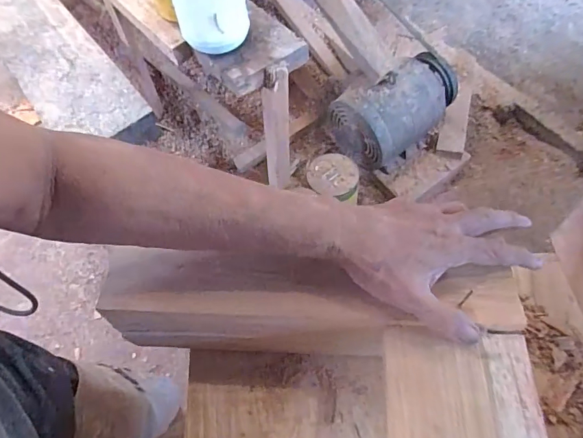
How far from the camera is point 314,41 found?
1538mm

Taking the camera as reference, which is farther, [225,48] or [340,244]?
[225,48]

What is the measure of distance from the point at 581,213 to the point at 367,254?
26.2 cm

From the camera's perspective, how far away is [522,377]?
1.080ft

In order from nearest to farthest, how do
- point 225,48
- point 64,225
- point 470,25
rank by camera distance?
point 64,225 < point 225,48 < point 470,25

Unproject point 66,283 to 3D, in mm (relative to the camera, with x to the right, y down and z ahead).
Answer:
(-720, 205, 1383)

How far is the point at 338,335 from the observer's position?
1.270 feet

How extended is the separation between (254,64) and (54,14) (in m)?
0.890

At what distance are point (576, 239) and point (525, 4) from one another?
1933mm

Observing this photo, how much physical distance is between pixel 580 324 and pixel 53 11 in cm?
165.2

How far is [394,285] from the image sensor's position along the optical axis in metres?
0.333

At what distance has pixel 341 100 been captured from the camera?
1.319 metres

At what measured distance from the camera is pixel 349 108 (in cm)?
127.2

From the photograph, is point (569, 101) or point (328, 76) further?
point (569, 101)

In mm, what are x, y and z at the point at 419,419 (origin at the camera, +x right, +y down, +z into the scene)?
(94, 146, 316)

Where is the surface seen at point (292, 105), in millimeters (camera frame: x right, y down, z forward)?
(4, -416, 1583)

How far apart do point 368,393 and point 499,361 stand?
13.4cm

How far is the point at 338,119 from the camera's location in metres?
1.350

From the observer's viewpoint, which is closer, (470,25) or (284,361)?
(284,361)

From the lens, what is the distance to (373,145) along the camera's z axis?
4.360ft

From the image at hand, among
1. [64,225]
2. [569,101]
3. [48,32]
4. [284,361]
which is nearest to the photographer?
[64,225]

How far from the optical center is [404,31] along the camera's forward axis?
1.630 metres

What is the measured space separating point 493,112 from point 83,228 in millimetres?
1561
